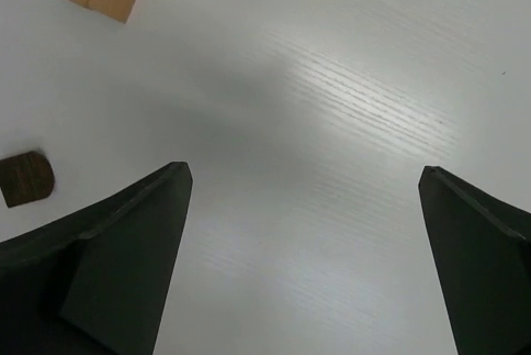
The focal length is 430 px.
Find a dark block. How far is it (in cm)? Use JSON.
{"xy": [24, 175], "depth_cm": 30.4}
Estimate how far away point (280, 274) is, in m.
0.340
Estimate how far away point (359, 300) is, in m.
0.347
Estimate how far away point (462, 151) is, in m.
0.343
